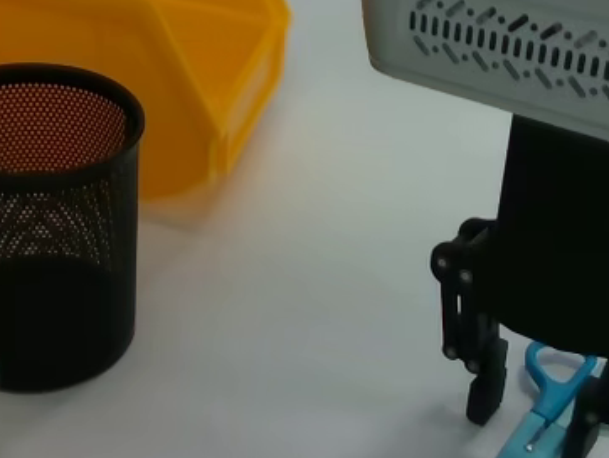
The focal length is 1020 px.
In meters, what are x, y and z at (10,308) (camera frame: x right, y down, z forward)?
(-0.109, 0.030, 0.378)

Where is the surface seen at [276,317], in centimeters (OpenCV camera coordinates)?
(-1.2, 3.9, 45.6)

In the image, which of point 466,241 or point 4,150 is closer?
point 466,241

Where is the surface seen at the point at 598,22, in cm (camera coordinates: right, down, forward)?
(7.2, -5.1, 25.5)

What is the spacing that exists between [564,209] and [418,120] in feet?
0.965

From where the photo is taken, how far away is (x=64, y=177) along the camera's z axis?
0.347m

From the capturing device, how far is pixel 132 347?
43.0cm

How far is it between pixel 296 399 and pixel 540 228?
134mm

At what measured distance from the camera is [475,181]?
564mm

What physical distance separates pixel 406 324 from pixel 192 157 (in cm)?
12.5

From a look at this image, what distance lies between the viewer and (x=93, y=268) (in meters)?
0.381

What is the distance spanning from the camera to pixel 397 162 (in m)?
0.572

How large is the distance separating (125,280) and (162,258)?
0.250 feet

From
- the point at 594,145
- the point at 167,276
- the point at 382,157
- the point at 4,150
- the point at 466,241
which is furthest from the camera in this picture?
the point at 382,157

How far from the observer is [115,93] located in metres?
0.400

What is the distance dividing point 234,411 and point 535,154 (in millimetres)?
163

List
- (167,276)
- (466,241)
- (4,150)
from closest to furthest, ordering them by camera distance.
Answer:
(466,241) → (4,150) → (167,276)

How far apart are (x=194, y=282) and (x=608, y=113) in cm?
24.6

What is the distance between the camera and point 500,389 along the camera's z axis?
406 millimetres

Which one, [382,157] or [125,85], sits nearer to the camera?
[125,85]

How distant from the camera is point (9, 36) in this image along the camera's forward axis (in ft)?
1.511

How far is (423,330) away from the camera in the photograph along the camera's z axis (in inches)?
18.07

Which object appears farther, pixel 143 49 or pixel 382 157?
pixel 382 157
